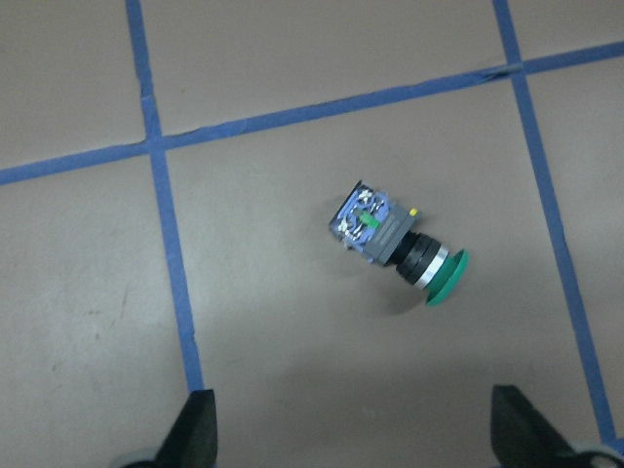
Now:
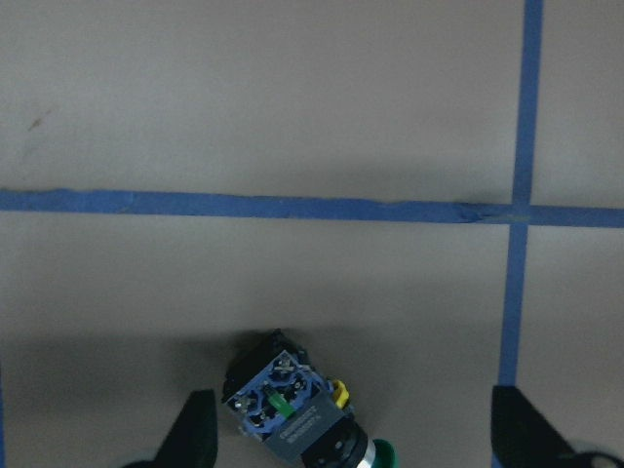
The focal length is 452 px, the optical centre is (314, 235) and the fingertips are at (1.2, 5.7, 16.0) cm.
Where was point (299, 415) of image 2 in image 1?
[383, 224]
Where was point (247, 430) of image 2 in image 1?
[350, 245]
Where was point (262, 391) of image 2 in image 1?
[354, 213]
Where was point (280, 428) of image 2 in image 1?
[372, 236]
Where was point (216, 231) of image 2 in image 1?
[302, 132]
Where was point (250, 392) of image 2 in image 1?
[346, 215]
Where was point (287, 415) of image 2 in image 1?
[375, 226]
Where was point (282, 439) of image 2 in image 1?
[375, 243]
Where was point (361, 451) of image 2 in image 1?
[433, 251]
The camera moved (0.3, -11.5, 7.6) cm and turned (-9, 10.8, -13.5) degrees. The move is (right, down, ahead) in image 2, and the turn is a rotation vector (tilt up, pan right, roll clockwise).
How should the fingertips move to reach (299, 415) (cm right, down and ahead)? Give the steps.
Match in image 1: (383, 224)
Lens distortion: small
Corrected for the turn = (383, 224) rotated by (9, -10.8, 13.5) degrees = (307, 160)
Disparity in y = 160 - 415 = -255 px
Pixels from centre = 160 - 235 = -75 px
Depth = (focal length * move down - pixels from centre * move ahead) / disparity = (452 * (-11.5) - (-75) * 7.6) / (-255) = (-5198 - (-570)) / (-255) = -4628 / (-255) = 18.1 cm
Right of the camera = (x - centre x) * depth / focal length = (299 - 314) * 18.1 / 452 = -0.6 cm
Down from the camera = (y - centre y) * depth / focal length = (415 - 235) * 18.1 / 452 = 7.2 cm
From the fingertips = (right, down, depth) - fingertips = (-0.6, 7.2, 18.1) - (1.2, 5.7, 16.0) = (-1.8, 1.5, 2.1) cm
If I closed now, would that point be between the fingertips? no
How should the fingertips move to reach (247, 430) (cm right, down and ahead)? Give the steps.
Match in image 1: (350, 245)
Lens distortion: small
Corrected for the turn = (350, 245) rotated by (9, -10.8, 13.5) degrees = (270, 172)
Disparity in y = 172 - 430 = -258 px
Pixels from centre = 172 - 235 = -63 px
Depth = (focal length * move down - pixels from centre * move ahead) / disparity = (452 * (-11.5) - (-63) * 7.6) / (-258) = (-5198 - (-478.8)) / (-258) = -4719.2 / (-258) = 18.3 cm
Right of the camera = (x - centre x) * depth / focal length = (247 - 314) * 18.3 / 452 = -2.7 cm
Down from the camera = (y - centre y) * depth / focal length = (430 - 235) * 18.3 / 452 = 7.9 cm
From the fingertips = (right, down, depth) - fingertips = (-2.7, 7.9, 18.3) - (1.2, 5.7, 16.0) = (-3.9, 2.2, 2.3) cm
If I closed now, would that point be between the fingertips? no
